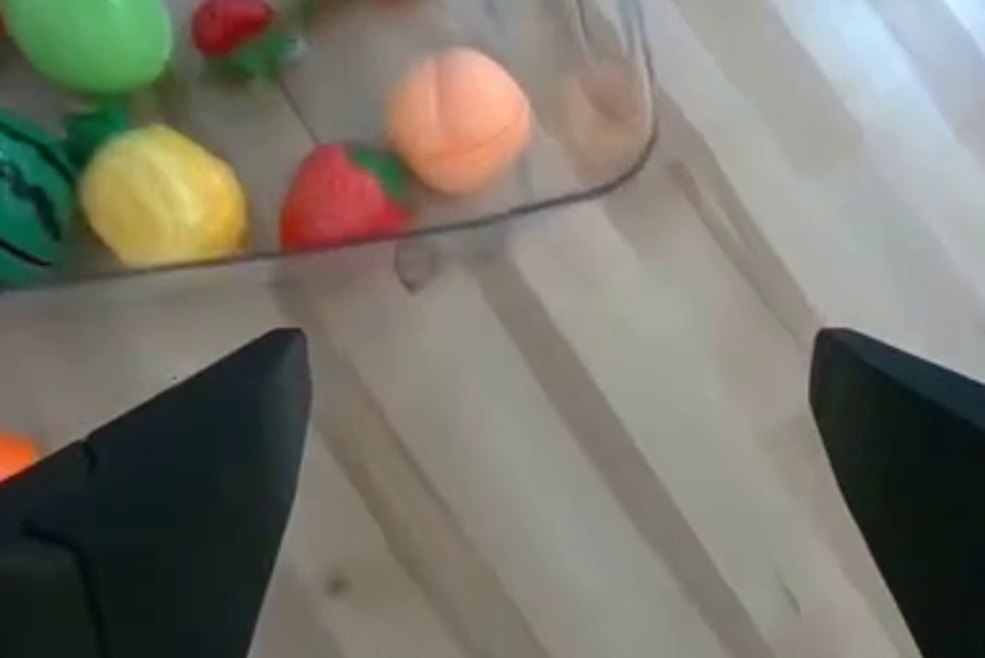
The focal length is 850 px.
If you want to line up with the yellow fruit at 165,211, is it a left or a right move? left
